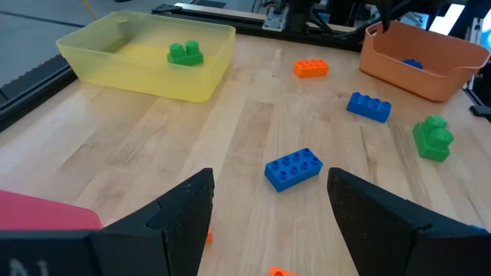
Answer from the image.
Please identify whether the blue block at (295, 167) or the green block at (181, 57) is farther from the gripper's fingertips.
The green block.
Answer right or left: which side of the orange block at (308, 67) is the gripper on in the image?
Left.
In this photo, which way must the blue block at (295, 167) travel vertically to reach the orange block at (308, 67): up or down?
Up.
